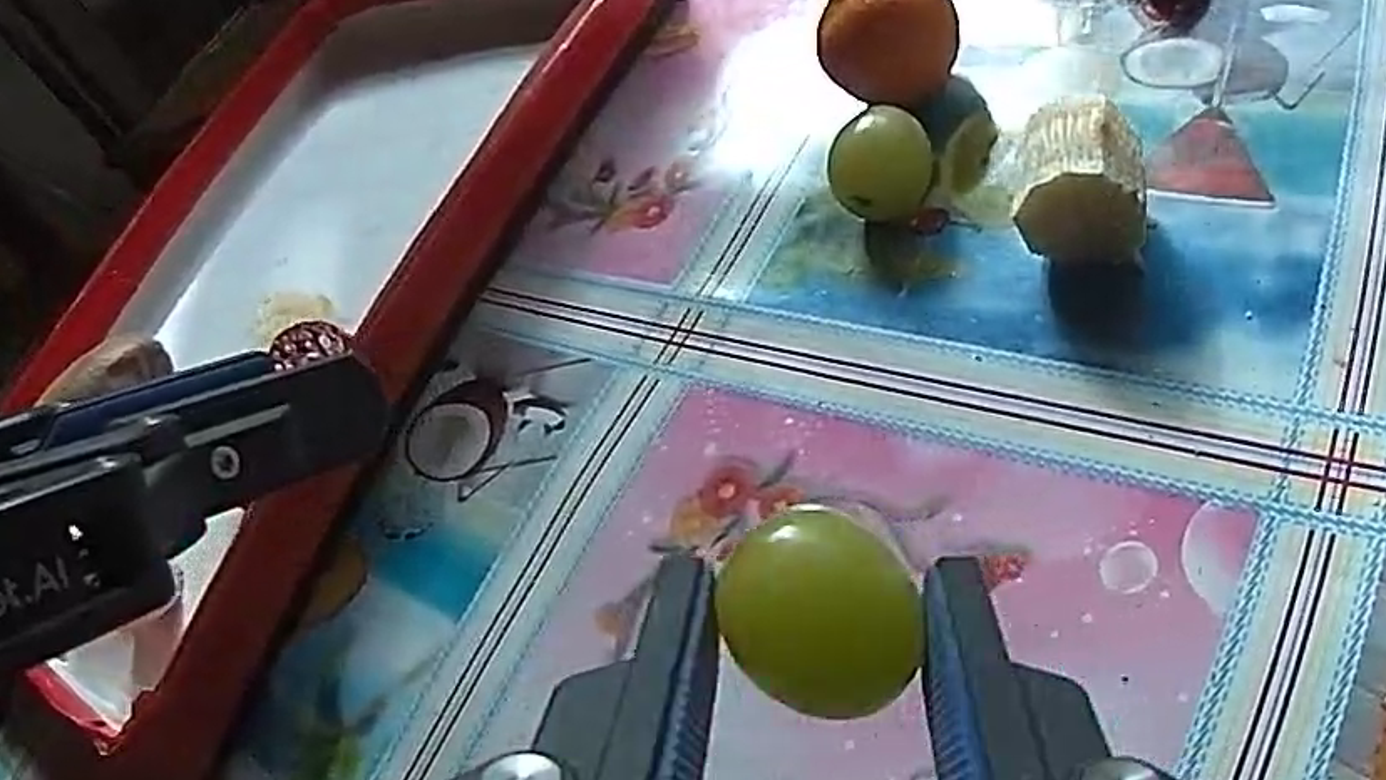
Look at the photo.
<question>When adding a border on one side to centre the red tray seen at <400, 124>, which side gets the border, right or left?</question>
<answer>left</answer>
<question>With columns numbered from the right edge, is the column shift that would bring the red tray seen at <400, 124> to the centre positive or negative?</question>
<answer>negative</answer>
